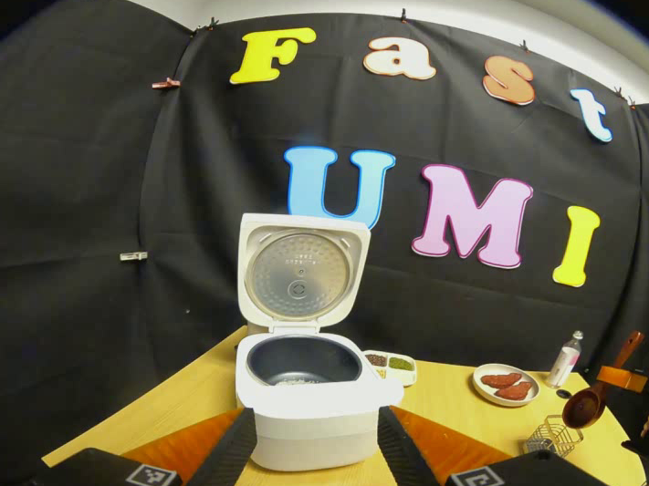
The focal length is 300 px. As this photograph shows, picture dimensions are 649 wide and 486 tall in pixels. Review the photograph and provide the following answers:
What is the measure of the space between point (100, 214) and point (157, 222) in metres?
0.215

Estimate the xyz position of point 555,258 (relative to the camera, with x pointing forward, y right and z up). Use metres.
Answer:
(0.711, 0.732, -0.025)

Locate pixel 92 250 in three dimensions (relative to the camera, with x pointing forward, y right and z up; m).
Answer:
(0.681, -0.699, 0.002)

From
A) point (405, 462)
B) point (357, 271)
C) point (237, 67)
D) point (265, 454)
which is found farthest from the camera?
point (237, 67)

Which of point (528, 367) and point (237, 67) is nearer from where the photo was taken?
point (528, 367)

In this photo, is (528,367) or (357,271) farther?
(528,367)

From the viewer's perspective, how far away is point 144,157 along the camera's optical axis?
0.840m

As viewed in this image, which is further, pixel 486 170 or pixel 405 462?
pixel 486 170

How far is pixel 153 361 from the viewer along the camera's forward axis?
0.917 meters

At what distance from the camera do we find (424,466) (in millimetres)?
71

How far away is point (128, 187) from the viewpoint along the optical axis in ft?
2.611

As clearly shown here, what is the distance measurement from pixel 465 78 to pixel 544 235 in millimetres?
612

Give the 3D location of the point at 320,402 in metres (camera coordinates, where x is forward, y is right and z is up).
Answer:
(0.303, -0.003, -0.218)

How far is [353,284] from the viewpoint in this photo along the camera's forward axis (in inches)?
22.09

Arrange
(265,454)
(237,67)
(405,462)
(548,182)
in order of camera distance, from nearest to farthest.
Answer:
(405,462) → (265,454) → (548,182) → (237,67)

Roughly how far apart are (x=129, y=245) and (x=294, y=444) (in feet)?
2.868

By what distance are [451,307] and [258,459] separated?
2.285 feet

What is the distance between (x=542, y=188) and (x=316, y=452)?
37.70 inches

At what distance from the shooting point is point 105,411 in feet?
2.101

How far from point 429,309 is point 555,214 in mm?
546

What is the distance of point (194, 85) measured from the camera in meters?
0.844

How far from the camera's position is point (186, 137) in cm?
86.9

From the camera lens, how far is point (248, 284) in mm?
516
